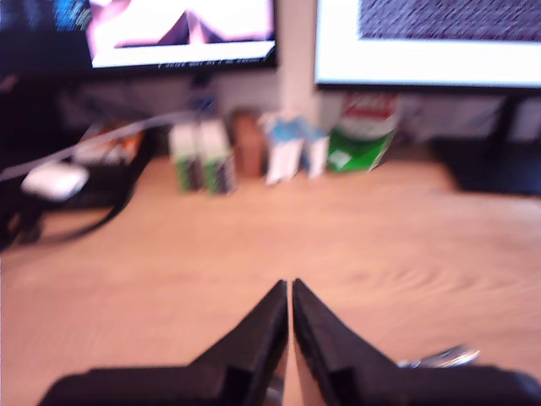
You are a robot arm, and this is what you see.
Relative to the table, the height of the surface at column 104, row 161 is 0.021 metres.
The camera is 0.219 metres above the table.
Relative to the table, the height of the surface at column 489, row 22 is 0.184 metres.
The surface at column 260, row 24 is 0.174 metres above the table.
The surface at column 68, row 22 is 0.184 metres above the table.
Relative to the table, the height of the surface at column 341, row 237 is 0.000 metres.
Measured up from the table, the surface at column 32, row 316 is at 0.000 metres.
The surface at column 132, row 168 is 0.018 metres above the table.
